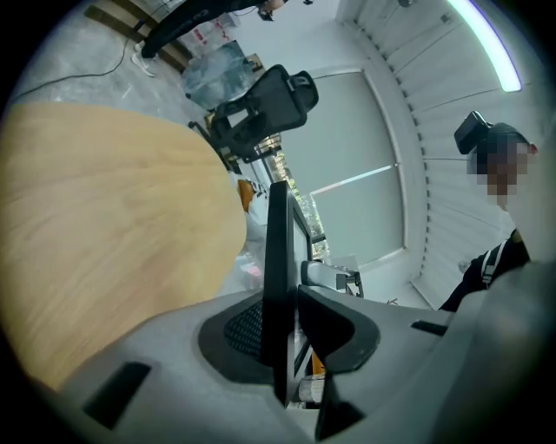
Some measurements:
**Question:** I'd like to know the distance between the spot at pixel [275, 270] and the spot at pixel [395, 190]. [m] Roughly is fine. Leave out the unit.
**Answer:** 2.6

**Question:** how far away is the spot at pixel [288, 286] from the camera in this shot
[m] Roughly is fine. Leave out the unit.
**Answer:** 0.1

**Question:** Less than 3 m between the lens and the spot at pixel [395, 190]?
**Answer:** Yes

**Question:** Judging from the image, how far is the spot at pixel [327, 197] from the spot at pixel [356, 250] (m)? Roughly is fine. Leave out the unit.
**Answer:** 1.2

